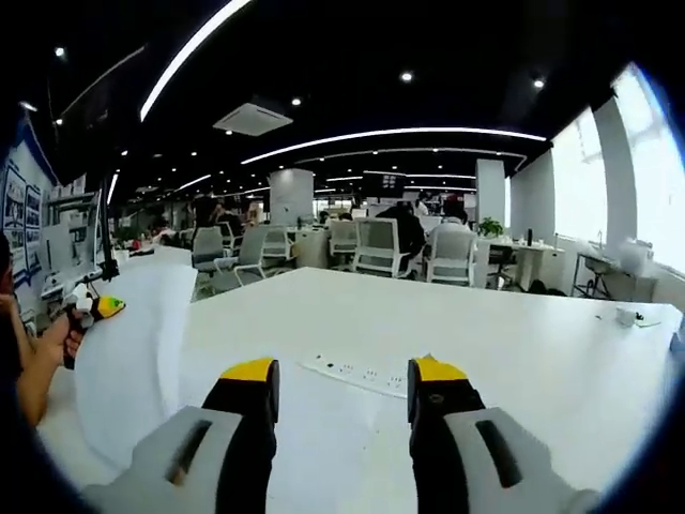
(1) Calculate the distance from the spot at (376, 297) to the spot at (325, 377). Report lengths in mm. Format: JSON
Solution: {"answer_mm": 397}
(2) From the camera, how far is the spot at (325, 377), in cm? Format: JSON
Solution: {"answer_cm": 33.0}
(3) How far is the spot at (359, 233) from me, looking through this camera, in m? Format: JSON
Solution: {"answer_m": 2.318}
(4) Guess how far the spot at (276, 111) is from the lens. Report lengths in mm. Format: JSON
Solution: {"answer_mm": 2618}
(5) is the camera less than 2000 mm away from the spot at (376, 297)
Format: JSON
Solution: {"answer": true}
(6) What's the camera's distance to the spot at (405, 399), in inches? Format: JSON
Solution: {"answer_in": 10.7}
